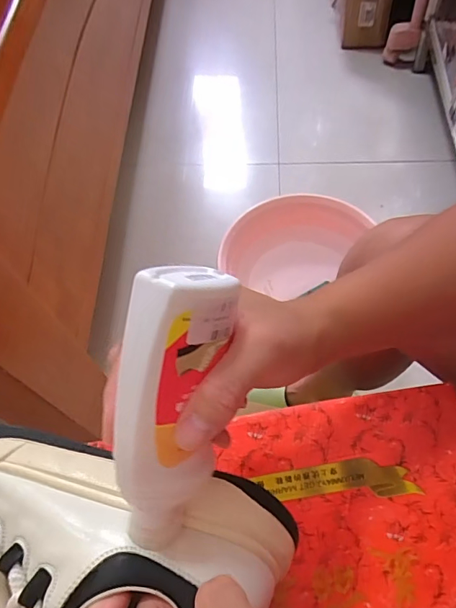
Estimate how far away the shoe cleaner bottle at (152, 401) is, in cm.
19.7
